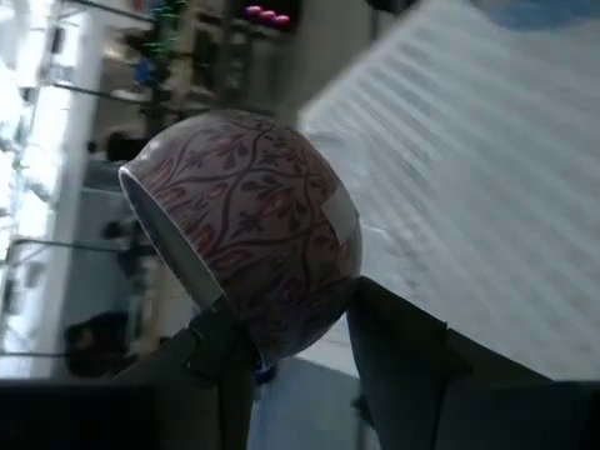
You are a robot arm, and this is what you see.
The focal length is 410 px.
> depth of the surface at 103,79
377.1 centimeters.
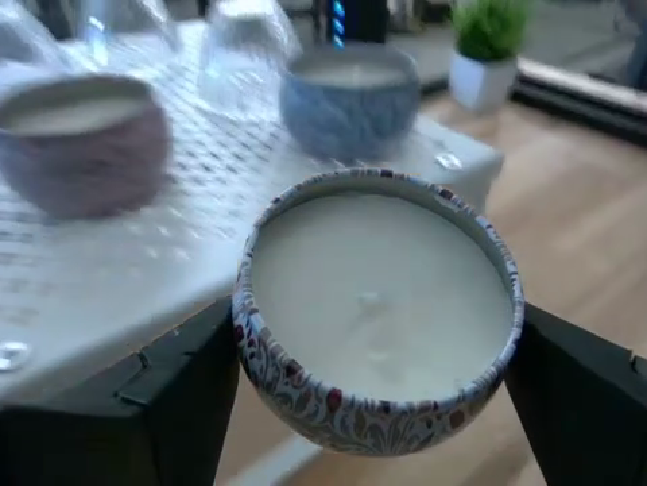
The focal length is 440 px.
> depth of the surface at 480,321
8.6 centimeters.
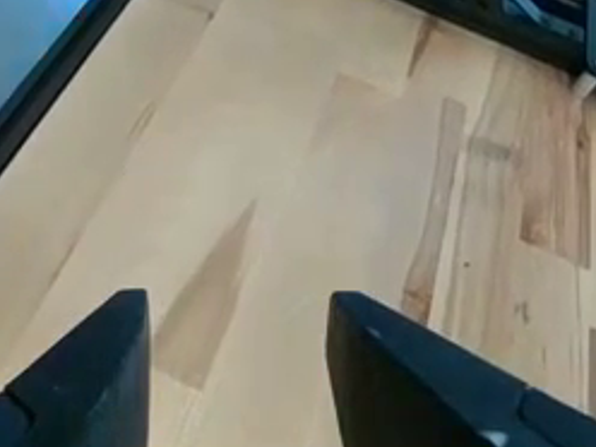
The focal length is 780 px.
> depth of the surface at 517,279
45.6 centimeters.
